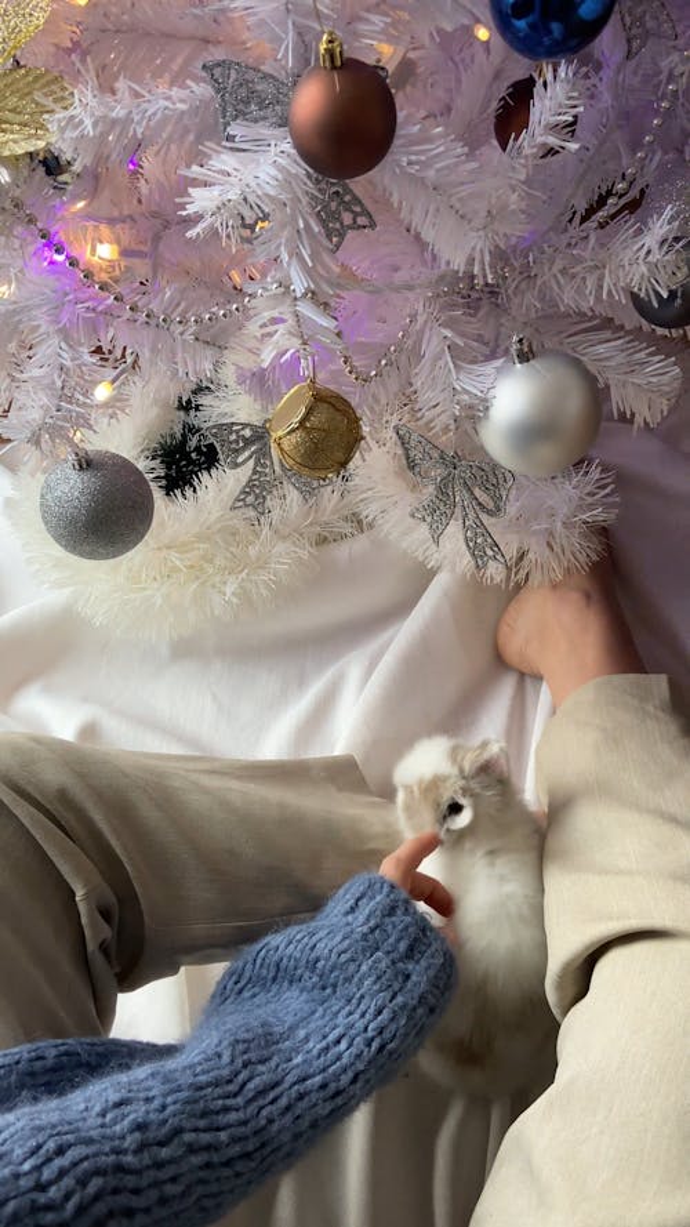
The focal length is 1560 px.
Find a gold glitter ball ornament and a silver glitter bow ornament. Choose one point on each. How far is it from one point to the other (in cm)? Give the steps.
Gold glitter ball ornament: at (315, 431), depth ≈ 89.8 cm
Silver glitter bow ornament: at (272, 112), depth ≈ 83.8 cm
Offset across the image ≈ 16.6 cm
Depth offset = 89.8 - 83.8 = 6.0 cm
Distance = √(offset across the image² + depth offset²) = √(16.6² + 6.0²) = 17.7 cm
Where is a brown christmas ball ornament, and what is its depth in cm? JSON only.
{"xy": [341, 115], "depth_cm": 77.8}
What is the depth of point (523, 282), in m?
0.960
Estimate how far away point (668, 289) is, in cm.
90.0
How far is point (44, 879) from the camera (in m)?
0.848
